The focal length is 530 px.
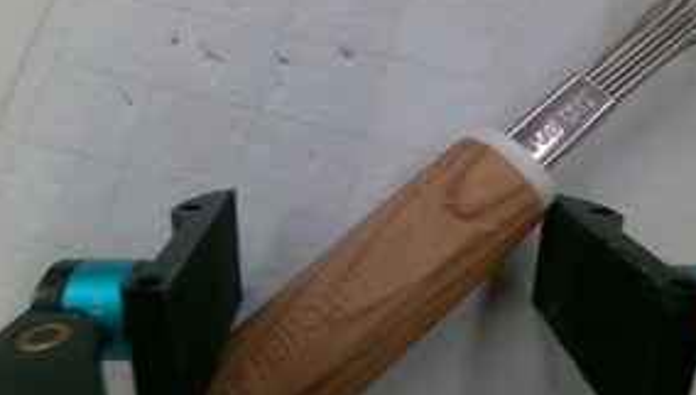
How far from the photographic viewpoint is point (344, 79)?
12.1 centimetres

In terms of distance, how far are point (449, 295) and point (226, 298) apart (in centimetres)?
3.7

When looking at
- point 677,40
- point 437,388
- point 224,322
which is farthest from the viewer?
point 677,40

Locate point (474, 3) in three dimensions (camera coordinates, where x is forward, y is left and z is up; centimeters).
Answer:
(12.7, -3.0, 4.6)

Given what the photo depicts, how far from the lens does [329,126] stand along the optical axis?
11.7 centimetres

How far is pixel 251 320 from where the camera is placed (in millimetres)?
87

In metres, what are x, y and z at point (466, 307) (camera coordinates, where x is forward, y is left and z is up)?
(0.108, -0.024, -0.022)

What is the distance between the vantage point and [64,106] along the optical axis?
117 millimetres

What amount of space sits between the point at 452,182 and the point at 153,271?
52 millimetres

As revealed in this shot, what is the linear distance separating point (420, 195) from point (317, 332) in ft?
0.096

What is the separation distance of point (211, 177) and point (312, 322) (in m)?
0.043

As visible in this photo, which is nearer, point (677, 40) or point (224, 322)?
point (224, 322)

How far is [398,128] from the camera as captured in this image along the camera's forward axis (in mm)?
118

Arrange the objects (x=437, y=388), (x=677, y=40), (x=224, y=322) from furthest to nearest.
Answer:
1. (x=677, y=40)
2. (x=437, y=388)
3. (x=224, y=322)

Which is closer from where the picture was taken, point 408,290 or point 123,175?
point 408,290

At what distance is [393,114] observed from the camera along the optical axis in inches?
4.67

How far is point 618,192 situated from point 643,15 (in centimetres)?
4.5

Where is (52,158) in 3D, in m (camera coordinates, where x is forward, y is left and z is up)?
(0.114, 0.064, 0.008)

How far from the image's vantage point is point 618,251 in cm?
7.2

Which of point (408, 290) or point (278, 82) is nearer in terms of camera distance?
point (408, 290)

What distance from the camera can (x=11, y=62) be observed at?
0.391 ft

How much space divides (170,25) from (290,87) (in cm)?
3.2

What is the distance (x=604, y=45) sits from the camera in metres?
0.125
